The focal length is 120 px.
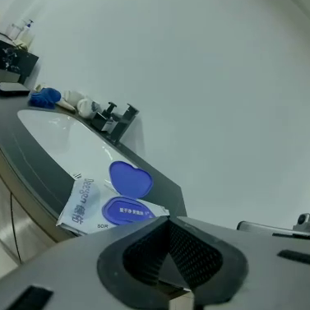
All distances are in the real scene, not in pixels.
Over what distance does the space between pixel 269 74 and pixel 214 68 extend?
31.1 centimetres

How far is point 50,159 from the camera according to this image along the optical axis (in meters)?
0.21

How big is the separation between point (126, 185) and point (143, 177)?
0.04m

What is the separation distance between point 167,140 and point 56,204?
1.577ft

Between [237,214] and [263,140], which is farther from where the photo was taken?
[237,214]

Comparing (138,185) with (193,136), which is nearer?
(138,185)

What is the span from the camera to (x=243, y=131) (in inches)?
19.69

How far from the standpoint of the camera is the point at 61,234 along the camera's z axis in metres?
0.14

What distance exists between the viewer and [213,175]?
0.56 m

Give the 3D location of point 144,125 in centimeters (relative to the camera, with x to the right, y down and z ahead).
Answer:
(-5.0, -13.7, 56.7)

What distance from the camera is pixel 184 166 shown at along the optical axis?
571 mm

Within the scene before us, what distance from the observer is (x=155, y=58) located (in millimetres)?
507

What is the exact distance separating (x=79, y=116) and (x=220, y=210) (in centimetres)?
85.0

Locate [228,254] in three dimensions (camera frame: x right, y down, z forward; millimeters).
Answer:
(35, 50, 45)

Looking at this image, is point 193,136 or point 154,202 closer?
point 154,202

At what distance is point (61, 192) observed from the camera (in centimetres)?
17.2

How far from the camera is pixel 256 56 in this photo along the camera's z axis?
0.42 metres

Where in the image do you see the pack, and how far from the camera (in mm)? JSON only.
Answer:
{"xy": [86, 203], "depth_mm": 164}
